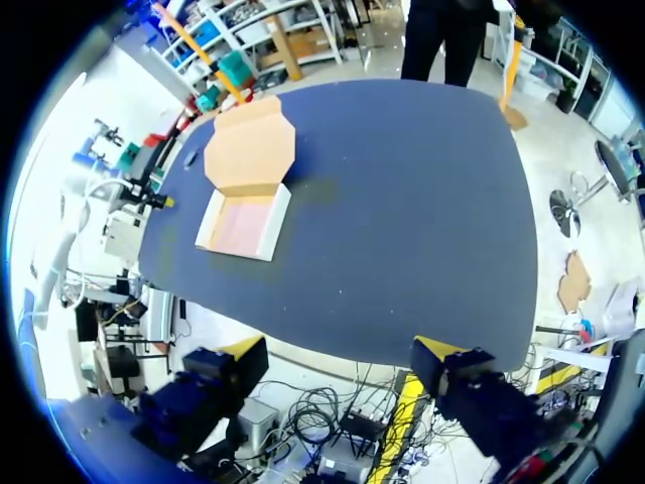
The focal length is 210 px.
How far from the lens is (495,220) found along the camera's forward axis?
28.8cm

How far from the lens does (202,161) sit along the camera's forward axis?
55.9 cm

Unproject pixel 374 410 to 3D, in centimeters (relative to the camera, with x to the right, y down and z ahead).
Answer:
(18.1, 73.9, 82.1)

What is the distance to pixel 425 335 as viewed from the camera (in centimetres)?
28.2

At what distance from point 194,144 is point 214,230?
534 mm

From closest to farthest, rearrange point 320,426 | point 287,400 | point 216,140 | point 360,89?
point 216,140 < point 360,89 < point 320,426 < point 287,400

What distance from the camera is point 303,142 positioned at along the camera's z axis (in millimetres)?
436

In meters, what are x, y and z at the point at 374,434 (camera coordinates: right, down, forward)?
(0.185, 0.872, 0.770)

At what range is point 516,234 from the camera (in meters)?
0.270

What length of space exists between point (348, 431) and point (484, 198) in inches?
43.92

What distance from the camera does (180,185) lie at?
22.30 inches

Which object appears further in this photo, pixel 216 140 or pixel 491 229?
pixel 216 140

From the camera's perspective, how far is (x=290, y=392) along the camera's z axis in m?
0.939

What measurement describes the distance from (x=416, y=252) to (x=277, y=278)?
241 mm

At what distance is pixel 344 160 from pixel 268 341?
1.037m

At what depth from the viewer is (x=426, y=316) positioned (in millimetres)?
288

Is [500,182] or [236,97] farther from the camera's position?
[236,97]
